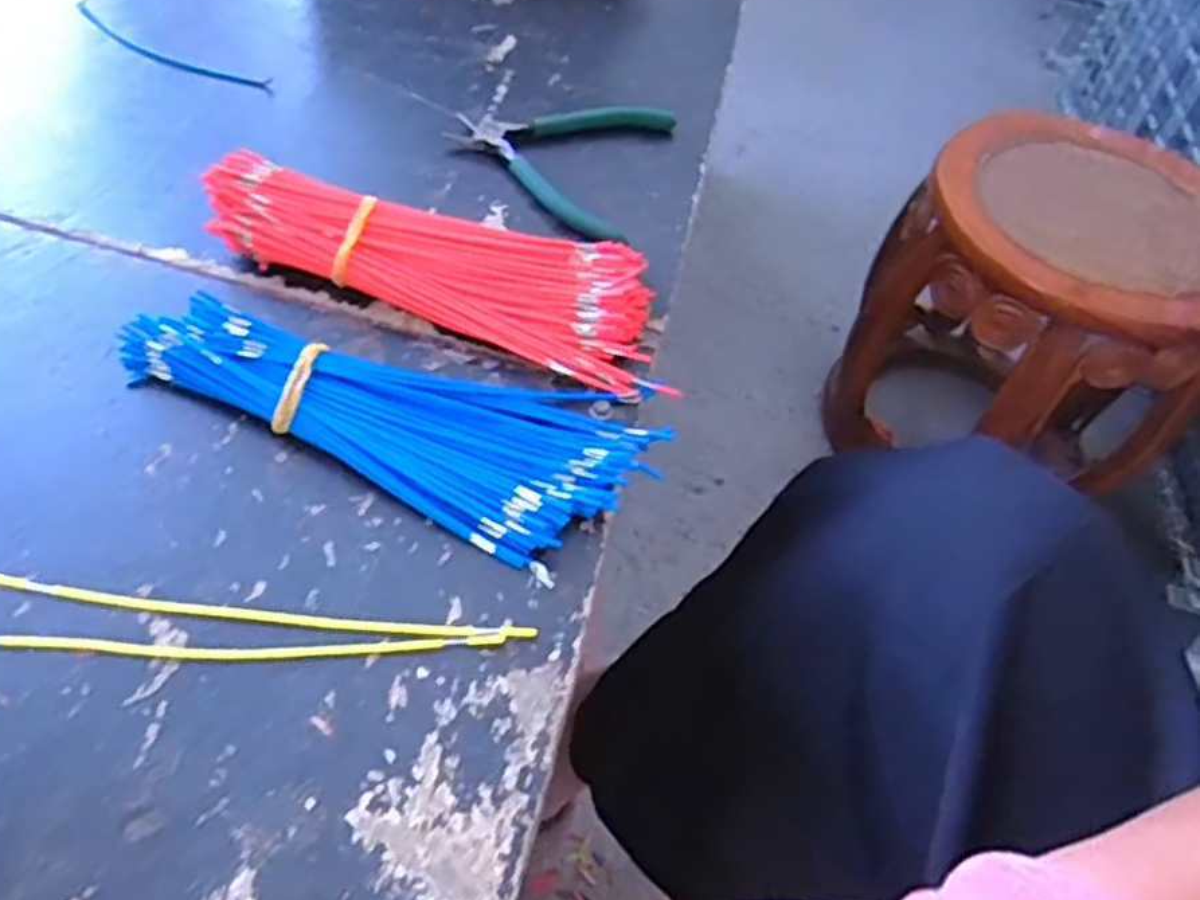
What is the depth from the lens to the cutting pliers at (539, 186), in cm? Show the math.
Edge pixels: (458, 121), (676, 121)
Real size across the view ≈ 14.3 cm
Apparent size = 676 − 458 = 218 px
Focal length ≈ 900 px
Distance from the camera = focal length × real size / apparent size = 900 × 14.3 / 218 = 59.0 cm
